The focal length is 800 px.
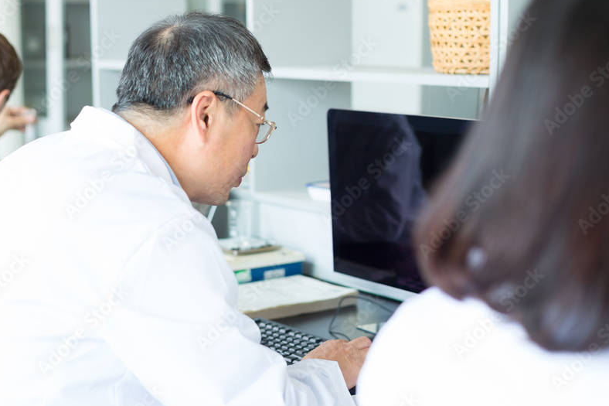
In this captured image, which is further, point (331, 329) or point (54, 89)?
point (54, 89)

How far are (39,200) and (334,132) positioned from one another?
0.77 meters

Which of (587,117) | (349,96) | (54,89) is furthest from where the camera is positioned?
(54,89)

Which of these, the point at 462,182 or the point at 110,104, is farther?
the point at 110,104

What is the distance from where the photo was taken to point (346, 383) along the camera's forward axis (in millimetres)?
1308

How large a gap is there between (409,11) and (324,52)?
195cm

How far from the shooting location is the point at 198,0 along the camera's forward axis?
405 centimetres

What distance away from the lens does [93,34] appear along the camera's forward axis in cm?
253

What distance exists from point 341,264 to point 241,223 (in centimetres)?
54

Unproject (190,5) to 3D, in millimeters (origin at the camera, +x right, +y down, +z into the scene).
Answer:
(-590, -1020, 4122)

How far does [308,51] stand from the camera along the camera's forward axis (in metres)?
2.07

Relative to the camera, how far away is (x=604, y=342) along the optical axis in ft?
2.07

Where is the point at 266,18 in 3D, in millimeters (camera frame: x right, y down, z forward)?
(-95, -457, 1985)

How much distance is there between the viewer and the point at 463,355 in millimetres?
704

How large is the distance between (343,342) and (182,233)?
463 millimetres

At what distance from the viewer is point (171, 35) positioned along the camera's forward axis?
4.15 feet

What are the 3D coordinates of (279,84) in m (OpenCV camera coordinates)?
(-0.06, -0.30, 2.05)

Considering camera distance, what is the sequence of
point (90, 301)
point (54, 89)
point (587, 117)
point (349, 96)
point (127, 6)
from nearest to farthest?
point (587, 117) < point (90, 301) < point (349, 96) < point (127, 6) < point (54, 89)

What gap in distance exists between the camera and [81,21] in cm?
343

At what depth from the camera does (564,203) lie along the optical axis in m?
0.59

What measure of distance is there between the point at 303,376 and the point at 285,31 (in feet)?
3.51

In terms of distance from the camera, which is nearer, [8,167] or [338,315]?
[8,167]

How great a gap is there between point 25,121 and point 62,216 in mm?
1815
